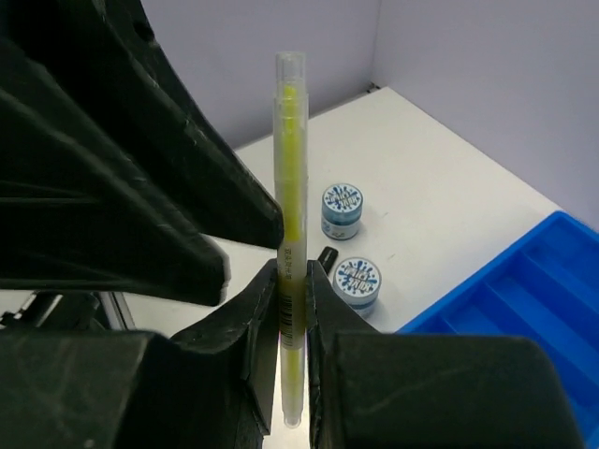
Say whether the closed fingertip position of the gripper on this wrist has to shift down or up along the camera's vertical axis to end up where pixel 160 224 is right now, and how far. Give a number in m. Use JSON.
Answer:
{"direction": "up", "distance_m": 0.019}

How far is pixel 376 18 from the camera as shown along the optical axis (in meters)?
0.80

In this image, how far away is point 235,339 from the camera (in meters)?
0.07

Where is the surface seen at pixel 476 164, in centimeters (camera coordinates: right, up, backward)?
(32.9, 11.2, -71.0)

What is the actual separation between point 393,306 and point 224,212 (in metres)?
0.46

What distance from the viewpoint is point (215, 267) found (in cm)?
8.6

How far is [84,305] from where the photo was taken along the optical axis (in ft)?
1.37

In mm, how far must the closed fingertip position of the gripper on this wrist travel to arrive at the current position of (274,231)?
40

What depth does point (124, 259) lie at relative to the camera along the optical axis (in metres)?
0.09

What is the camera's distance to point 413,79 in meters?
0.80

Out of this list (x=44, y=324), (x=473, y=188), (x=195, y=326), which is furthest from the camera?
(x=473, y=188)

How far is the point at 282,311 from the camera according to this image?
128 mm

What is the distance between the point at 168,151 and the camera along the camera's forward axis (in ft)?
0.36

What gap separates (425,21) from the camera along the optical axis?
706mm

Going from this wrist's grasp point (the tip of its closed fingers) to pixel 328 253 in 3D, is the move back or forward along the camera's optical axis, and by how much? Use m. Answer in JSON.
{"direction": "forward", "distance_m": 0.428}

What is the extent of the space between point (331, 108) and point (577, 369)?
670 mm

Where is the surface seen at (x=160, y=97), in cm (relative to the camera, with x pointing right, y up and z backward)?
(-4.3, 3.6, -10.6)

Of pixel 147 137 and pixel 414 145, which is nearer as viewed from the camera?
pixel 147 137

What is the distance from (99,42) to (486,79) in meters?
0.70

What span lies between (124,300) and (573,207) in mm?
751

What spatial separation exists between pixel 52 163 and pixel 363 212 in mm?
578

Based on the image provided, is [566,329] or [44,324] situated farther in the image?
[566,329]

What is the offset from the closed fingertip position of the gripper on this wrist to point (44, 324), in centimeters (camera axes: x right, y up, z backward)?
(-27.4, -9.0, -23.7)

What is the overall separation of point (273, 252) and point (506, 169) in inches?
18.64

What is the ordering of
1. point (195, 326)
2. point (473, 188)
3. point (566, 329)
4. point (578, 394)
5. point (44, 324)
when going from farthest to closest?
point (473, 188), point (566, 329), point (578, 394), point (44, 324), point (195, 326)

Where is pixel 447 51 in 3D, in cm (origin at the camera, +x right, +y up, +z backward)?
(26.7, 32.4, -69.3)

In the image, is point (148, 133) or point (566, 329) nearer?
point (148, 133)
